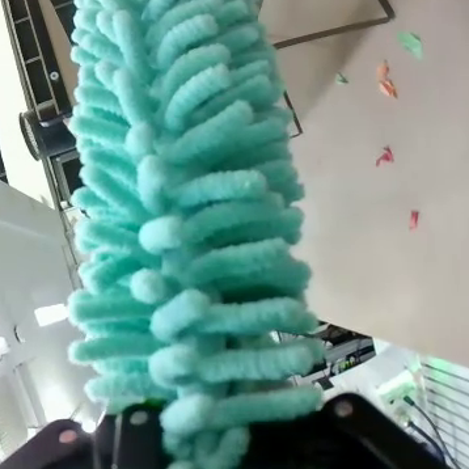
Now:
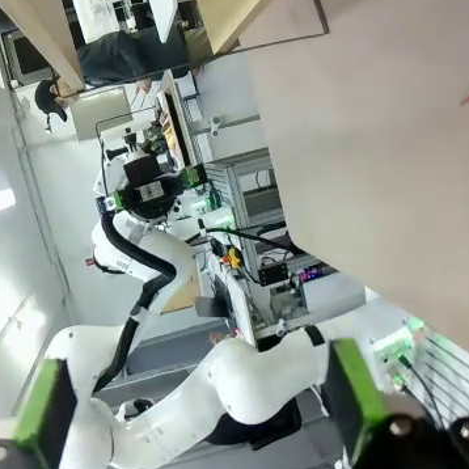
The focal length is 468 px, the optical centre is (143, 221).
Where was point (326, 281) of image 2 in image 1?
[363, 366]
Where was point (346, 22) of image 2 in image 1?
[310, 122]
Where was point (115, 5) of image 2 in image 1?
hidden
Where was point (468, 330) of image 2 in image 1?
[422, 337]
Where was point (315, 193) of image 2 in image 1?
[316, 265]
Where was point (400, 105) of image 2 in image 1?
[350, 177]
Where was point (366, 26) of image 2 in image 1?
[321, 123]
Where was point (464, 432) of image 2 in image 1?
on the gripper
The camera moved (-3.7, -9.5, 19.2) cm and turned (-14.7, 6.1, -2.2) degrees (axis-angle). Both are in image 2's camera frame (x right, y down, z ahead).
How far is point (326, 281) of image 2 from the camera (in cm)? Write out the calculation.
In image 1: (363, 366)
Lens distortion: too large to triangulate
Estimated depth ≈ 220.8 cm
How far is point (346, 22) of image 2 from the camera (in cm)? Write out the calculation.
In image 1: (310, 122)
Lens distortion: too large to triangulate
Estimated depth ≈ 49.7 cm
